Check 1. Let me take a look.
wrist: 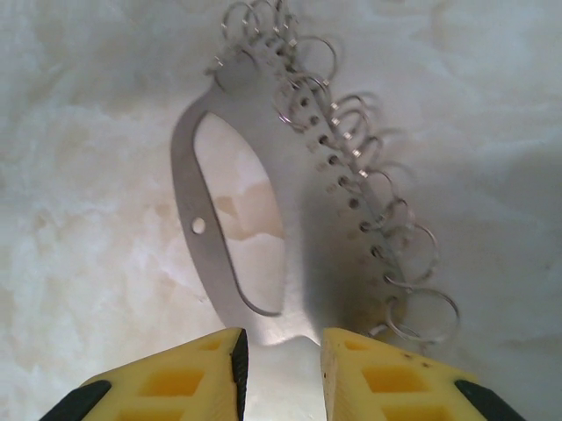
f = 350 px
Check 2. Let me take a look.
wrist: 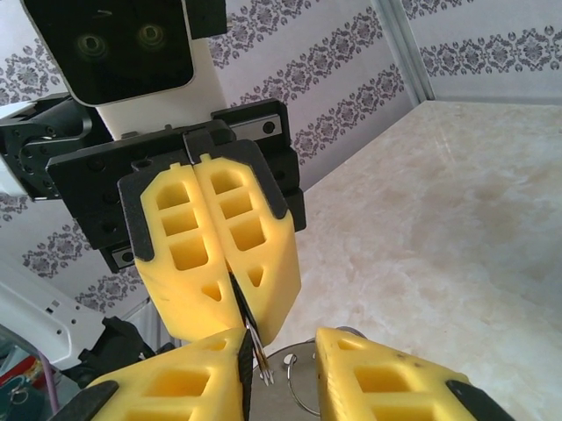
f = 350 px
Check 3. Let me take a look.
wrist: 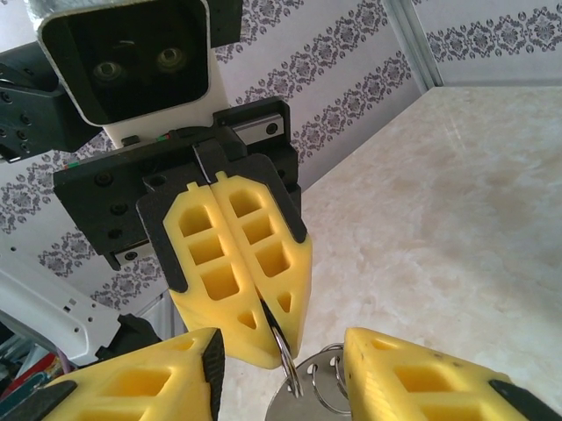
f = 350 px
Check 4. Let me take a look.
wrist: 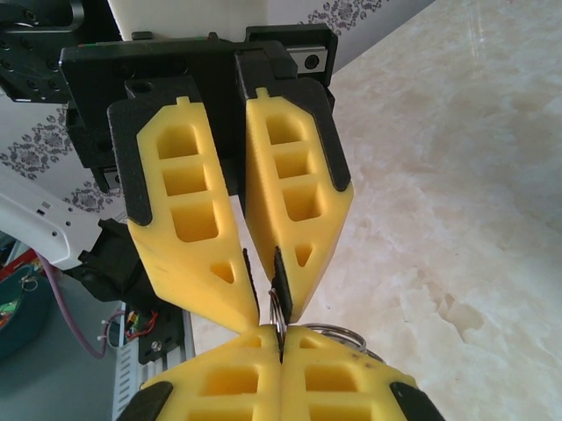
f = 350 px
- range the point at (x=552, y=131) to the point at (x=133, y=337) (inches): 22.8
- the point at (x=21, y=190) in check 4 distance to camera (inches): 14.5
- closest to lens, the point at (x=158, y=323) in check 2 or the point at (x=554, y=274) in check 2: point at (x=554, y=274) in check 2
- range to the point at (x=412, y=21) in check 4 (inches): 25.7
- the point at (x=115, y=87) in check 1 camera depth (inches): 8.1
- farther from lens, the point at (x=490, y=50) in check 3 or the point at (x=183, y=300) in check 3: point at (x=490, y=50) in check 3
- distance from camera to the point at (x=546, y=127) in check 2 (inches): 19.7
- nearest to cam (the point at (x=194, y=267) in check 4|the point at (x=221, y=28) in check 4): point at (x=194, y=267) in check 4
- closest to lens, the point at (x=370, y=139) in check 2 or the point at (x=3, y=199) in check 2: point at (x=3, y=199) in check 2
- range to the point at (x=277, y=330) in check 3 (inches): 4.3
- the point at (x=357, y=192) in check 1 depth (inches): 5.4
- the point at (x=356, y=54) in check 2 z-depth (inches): 29.9
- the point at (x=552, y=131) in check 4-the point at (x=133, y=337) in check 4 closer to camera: point at (x=552, y=131) in check 4
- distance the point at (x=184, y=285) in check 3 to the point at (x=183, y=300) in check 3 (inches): 0.2
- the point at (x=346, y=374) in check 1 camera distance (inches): 2.6
